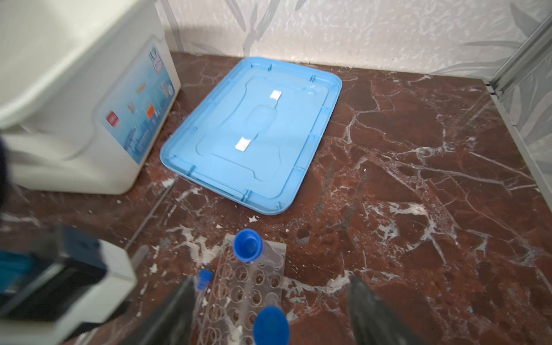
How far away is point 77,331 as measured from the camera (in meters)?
0.101

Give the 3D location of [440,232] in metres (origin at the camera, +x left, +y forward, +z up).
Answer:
(-0.233, 0.263, -0.075)

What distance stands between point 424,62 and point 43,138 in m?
0.685

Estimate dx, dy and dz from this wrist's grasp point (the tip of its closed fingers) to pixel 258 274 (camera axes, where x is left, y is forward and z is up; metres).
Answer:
(0.012, 0.150, -0.069)

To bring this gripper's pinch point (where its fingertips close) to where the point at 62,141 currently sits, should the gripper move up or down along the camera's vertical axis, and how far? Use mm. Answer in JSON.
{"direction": "up", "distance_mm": 83}

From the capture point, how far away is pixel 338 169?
321 mm

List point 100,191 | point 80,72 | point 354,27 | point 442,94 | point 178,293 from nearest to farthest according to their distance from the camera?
point 178,293 → point 80,72 → point 100,191 → point 442,94 → point 354,27

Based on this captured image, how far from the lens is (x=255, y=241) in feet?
0.363

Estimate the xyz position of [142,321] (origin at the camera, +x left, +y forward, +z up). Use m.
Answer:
(0.148, 0.227, -0.162)

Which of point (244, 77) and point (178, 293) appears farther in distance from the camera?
point (244, 77)

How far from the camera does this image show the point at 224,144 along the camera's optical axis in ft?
1.155

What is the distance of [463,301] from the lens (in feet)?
0.730

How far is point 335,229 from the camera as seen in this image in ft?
0.890

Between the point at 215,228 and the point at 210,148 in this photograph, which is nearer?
the point at 215,228

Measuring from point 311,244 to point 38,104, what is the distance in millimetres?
314

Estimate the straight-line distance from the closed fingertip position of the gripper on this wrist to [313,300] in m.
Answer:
0.172

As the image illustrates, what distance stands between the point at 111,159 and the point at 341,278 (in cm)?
34.1

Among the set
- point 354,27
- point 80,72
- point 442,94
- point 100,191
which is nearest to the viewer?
point 80,72

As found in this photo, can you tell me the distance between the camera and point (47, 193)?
326mm

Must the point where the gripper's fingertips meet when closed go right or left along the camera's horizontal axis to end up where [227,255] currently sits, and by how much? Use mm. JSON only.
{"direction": "left", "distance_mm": 54}

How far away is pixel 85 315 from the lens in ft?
0.333

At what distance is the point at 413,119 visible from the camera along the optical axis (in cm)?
37.0

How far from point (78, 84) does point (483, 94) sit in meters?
0.672

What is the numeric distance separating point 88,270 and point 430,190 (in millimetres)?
390

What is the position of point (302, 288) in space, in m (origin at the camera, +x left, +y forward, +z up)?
(-0.041, 0.237, -0.131)

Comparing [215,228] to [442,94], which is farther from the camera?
[442,94]

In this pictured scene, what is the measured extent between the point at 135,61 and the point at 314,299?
403mm
